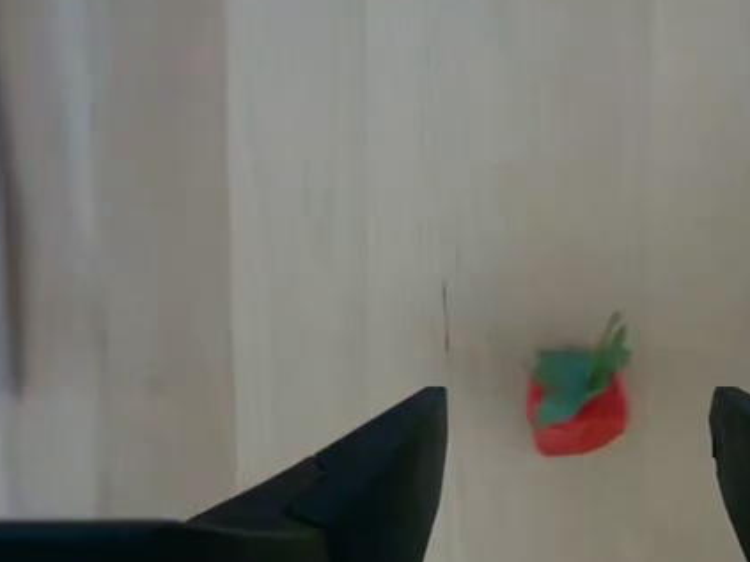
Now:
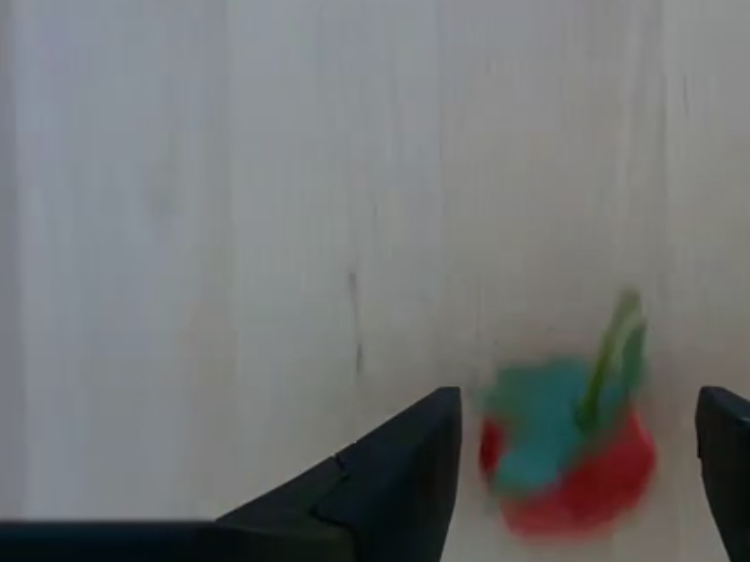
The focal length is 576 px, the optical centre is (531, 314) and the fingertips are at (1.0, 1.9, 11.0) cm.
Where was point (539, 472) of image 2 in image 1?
[561, 416]
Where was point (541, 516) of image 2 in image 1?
[562, 445]
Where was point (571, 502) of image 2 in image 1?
[581, 435]
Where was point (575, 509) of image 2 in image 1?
[583, 439]
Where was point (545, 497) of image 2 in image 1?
[564, 432]
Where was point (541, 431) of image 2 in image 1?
[564, 390]
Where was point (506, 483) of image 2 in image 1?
[541, 422]
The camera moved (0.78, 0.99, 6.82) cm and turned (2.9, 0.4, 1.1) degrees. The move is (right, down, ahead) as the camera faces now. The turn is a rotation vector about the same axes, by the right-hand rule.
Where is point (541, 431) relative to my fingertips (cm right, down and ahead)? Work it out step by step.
Match in image 1: (564, 390)
Lens distortion: small
Corrected for the turn = (564, 390) rotated by (-2.9, -0.4, -1.1) degrees = (562, 419)
Disparity in x = 562 - 541 = 21 px
Pixels from centre = 562 - 531 = 31 px
Depth = (focal length * move right - pixels from centre * move ahead) / disparity = (576 * 0.78 - 31 * 6.82) / 21 = (449.28 - 211.42) / 21 = 237.86 / 21 = 11.3 cm
Right of the camera = (x - centre x) * depth / focal length = (541 - 531) * 11.3 / 576 = 0.2 cm
Down from the camera = (y - centre y) * depth / focal length = (431 - 314) * 11.3 / 576 = 2.3 cm
From the fingertips = (right, down, depth) - fingertips = (0.2, 2.3, 11.3) - (1.0, 1.9, 11.0) = (-0.8, 0.4, 0.3) cm
Between the fingers? yes
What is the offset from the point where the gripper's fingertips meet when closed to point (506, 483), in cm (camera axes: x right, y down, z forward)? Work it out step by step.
Match in image 1: (541, 422)
Lens distortion: small
Corrected for the turn = (541, 422) rotated by (-2.9, -0.4, -1.1) degrees = (539, 452)
Disparity in x = 539 - 506 = 33 px
Pixels from centre = 539 - 531 = 8 px
Depth = (focal length * move right - pixels from centre * move ahead) / disparity = (576 * 0.78 - 8 * 6.82) / 33 = (449.28 - 54.56) / 33 = 394.72 / 33 = 12.0 cm
Right of the camera = (x - centre x) * depth / focal length = (506 - 531) * 12.0 / 576 = -0.5 cm
Down from the camera = (y - centre y) * depth / focal length = (483 - 314) * 12.0 / 576 = 3.5 cm
From the fingertips = (right, down, depth) - fingertips = (-0.5, 3.5, 12.0) - (1.0, 1.9, 11.0) = (-1.5, 1.6, 1.0) cm
Between the fingers? no
